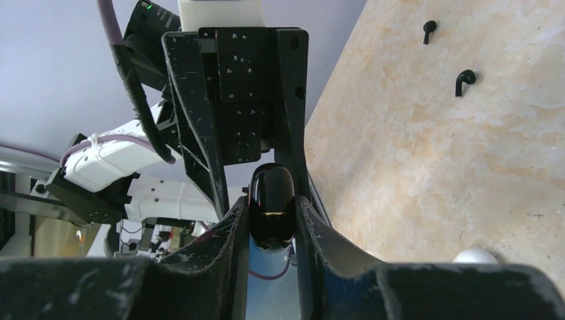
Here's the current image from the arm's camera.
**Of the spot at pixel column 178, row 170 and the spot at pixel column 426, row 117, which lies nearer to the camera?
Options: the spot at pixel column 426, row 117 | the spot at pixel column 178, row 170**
the spot at pixel column 426, row 117

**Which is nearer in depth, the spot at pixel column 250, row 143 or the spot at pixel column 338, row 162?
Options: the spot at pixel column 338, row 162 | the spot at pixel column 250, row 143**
the spot at pixel column 250, row 143

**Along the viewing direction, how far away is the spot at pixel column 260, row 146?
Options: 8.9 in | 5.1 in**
8.9 in

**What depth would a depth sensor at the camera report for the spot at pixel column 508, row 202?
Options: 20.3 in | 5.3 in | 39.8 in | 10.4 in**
10.4 in

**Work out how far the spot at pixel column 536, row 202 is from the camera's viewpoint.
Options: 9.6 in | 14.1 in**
9.6 in

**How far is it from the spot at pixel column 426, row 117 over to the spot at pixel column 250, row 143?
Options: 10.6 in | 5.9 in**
10.6 in

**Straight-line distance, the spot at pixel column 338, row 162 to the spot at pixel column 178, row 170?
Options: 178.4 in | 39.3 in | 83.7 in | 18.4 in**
18.4 in

